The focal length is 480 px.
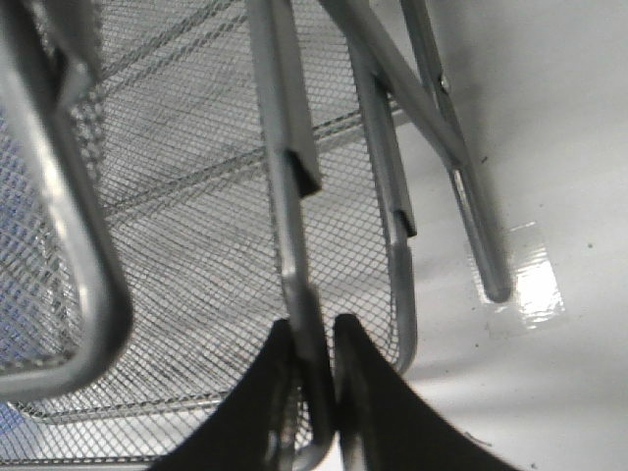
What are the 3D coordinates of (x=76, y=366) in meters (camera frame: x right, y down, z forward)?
(-0.038, 0.023, 0.080)

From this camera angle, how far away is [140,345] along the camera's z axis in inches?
11.38

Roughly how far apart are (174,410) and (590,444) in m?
0.174

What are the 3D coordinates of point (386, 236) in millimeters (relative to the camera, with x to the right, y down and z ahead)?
(24, 4, 155)

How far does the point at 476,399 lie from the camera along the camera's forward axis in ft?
0.657

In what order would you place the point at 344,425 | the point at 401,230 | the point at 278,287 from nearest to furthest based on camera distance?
the point at 344,425 → the point at 401,230 → the point at 278,287

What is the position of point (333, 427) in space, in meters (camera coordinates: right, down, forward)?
(0.005, 0.042, 0.100)

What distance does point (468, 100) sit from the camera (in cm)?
21.9

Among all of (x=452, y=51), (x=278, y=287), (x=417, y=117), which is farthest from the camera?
(x=278, y=287)

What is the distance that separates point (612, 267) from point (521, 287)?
3.3 cm

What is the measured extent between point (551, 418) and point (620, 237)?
73 mm

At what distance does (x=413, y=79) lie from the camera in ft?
0.541

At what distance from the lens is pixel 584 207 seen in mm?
190

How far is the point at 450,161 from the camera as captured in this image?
0.198 meters

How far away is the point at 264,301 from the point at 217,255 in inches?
1.65

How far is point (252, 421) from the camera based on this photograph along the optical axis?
73 mm

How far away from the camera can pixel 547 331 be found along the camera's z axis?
19.1 centimetres

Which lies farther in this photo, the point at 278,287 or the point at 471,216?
the point at 278,287

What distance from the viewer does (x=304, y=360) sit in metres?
0.097

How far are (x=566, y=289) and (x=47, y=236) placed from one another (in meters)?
0.228

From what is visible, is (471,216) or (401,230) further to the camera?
(471,216)

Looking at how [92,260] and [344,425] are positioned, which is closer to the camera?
[92,260]

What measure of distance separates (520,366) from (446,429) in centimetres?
14.3
